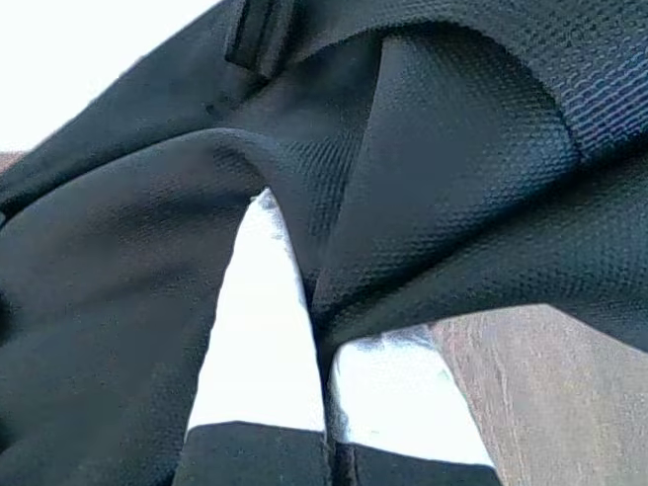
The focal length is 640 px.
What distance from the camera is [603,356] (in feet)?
3.342

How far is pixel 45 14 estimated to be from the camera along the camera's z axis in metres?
0.527

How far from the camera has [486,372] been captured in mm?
949

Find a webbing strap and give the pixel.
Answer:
(562, 8)

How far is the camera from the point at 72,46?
1.870 feet

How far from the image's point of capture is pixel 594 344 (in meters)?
1.021

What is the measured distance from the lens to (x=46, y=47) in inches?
22.36
